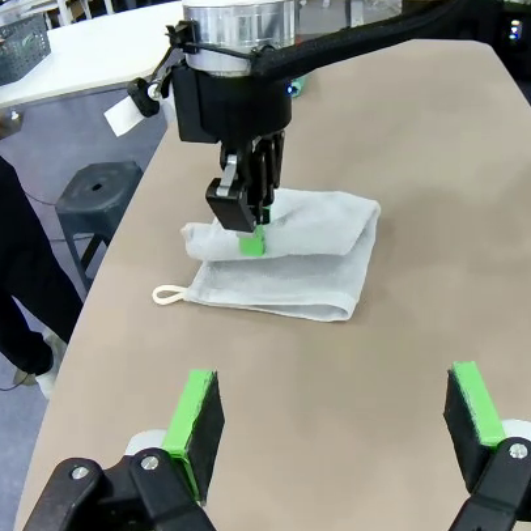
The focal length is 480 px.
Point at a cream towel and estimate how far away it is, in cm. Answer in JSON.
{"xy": [310, 260], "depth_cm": 50.6}
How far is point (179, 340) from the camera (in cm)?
44.0
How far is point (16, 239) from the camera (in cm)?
85.0
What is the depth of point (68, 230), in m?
1.388
